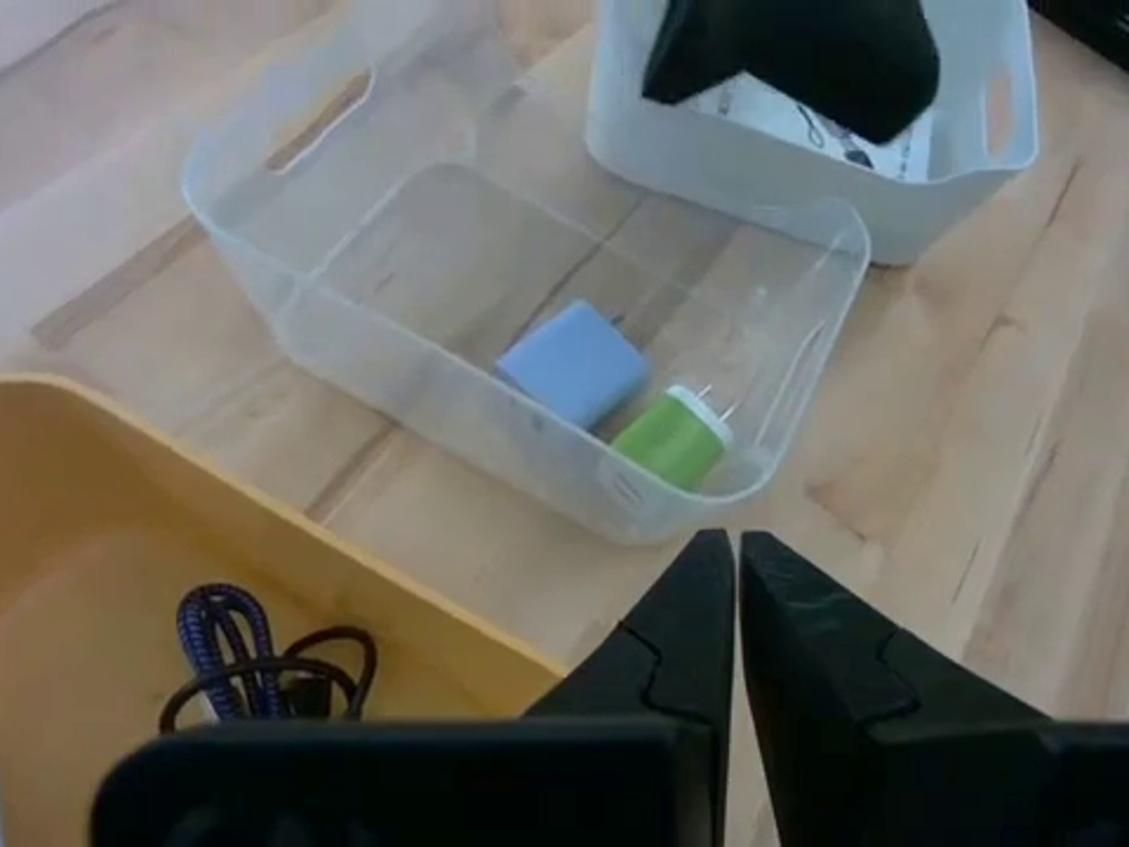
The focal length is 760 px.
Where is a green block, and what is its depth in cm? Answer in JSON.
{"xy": [673, 441], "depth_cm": 27.3}
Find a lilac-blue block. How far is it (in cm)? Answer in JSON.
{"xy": [572, 363], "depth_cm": 28.4}
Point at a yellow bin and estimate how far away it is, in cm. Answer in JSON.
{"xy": [50, 565], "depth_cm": 23.2}
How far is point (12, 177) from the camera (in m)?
0.287
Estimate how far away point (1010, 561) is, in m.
0.334
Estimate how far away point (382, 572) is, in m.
0.192
